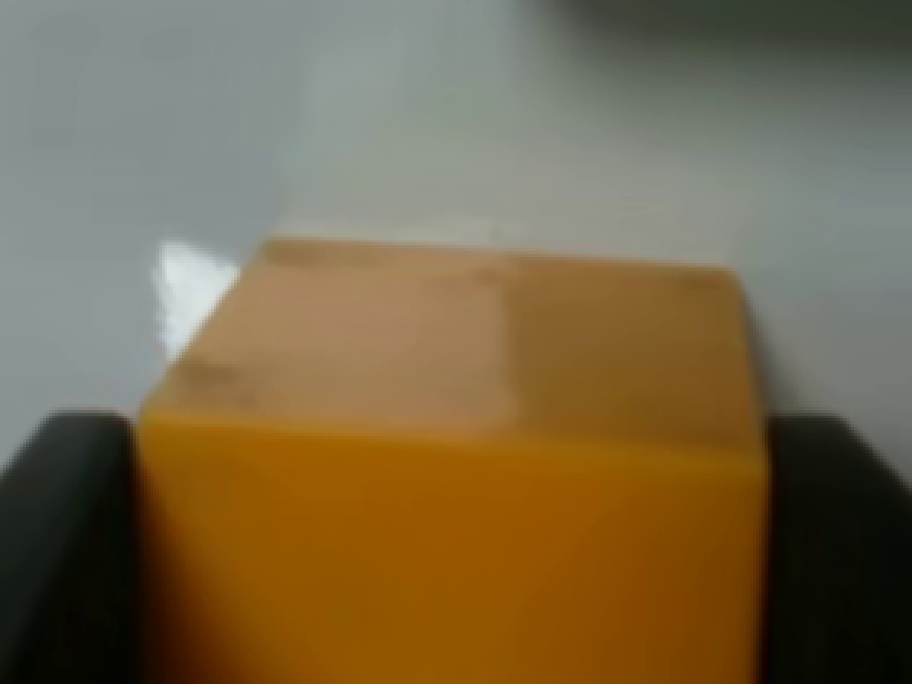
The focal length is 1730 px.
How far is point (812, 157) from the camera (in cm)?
14.3
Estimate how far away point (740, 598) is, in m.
0.103
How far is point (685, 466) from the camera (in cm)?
10.2
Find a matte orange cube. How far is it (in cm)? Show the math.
Location: (457, 486)
Edges: (145, 518), (763, 518)
Apparent size = 763 - 145 = 618 px
Actual size ≈ 3.7 cm
Depth = focal length × actual size / apparent size = 1730 × 3.7 / 618 = 10.4 cm
